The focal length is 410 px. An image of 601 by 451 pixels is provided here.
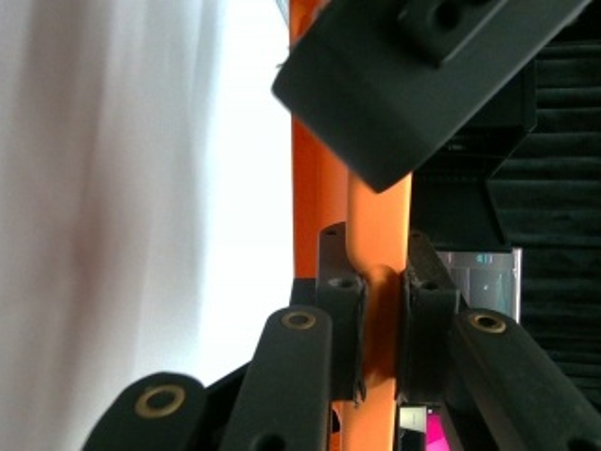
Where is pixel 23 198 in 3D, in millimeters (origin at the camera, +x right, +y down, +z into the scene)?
(-70, -7, 107)

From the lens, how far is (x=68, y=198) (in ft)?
0.40

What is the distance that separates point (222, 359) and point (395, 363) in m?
0.16

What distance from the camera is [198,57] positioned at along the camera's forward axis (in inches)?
7.51

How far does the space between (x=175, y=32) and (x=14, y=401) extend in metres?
0.14

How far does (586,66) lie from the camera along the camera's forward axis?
4.998 ft

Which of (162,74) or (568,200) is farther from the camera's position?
(568,200)

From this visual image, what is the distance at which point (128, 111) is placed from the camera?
0.14 meters

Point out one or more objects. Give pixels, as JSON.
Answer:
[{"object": "case", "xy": [378, 226]}]

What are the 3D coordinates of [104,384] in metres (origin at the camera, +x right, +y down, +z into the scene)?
(-0.063, 0.051, 0.135)

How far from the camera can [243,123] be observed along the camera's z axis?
0.24 m

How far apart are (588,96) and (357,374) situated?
188.5 centimetres

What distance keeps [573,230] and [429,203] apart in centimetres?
57.5

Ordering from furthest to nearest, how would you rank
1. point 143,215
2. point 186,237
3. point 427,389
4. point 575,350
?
point 575,350, point 186,237, point 143,215, point 427,389

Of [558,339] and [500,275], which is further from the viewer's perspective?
[558,339]

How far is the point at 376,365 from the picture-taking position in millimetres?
80

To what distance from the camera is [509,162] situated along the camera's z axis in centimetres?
152.4

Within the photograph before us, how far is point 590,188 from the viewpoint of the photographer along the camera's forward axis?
144.6cm
